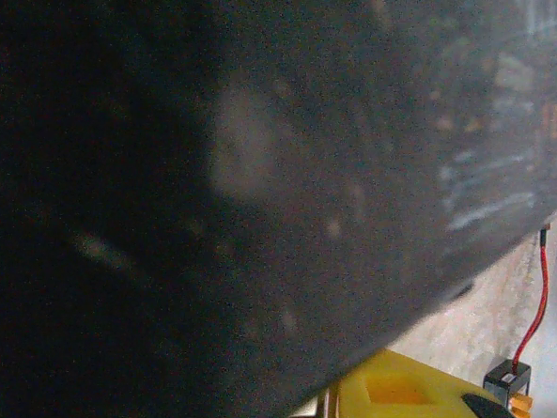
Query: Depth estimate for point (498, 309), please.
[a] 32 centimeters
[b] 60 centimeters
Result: a
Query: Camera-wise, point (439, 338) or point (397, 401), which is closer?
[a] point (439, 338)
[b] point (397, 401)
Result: b
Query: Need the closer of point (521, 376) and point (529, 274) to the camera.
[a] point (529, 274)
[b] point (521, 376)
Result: b
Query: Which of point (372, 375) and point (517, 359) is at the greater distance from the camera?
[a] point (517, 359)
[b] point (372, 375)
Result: a
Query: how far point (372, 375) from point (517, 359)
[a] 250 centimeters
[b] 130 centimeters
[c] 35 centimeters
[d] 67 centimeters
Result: c
